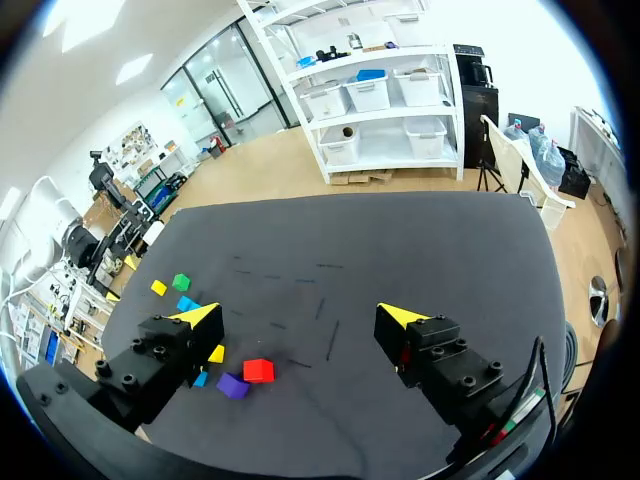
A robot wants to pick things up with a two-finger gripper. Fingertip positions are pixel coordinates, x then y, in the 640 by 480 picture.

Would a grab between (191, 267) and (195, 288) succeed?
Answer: No

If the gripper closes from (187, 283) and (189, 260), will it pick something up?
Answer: No

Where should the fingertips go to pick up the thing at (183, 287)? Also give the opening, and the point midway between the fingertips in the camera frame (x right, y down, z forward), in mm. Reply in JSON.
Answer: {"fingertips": [[178, 297], [186, 273]], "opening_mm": 69, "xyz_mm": [-303, 128, 443]}

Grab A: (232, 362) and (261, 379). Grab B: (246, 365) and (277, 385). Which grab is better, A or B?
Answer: B

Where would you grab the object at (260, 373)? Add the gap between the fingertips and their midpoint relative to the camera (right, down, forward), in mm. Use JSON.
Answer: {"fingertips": [[261, 357], [265, 387]], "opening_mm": 48, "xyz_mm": [-60, 197, 246]}

